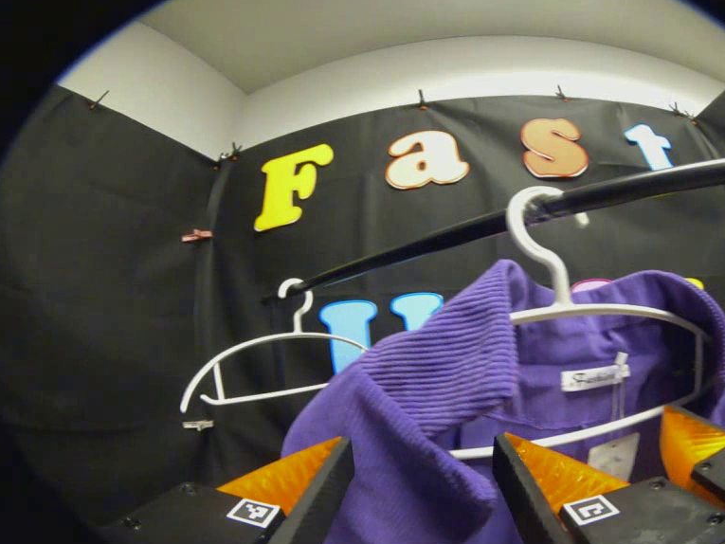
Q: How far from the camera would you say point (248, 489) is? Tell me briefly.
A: Approximately 2.8 inches.
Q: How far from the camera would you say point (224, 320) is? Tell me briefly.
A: Approximately 35.8 inches.
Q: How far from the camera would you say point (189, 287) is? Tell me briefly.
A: Approximately 37.1 inches.
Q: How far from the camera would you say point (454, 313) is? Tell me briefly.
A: Approximately 5.6 inches.
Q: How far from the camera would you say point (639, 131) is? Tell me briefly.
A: Approximately 22.0 inches.
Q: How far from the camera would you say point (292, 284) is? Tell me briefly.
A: Approximately 17.4 inches.
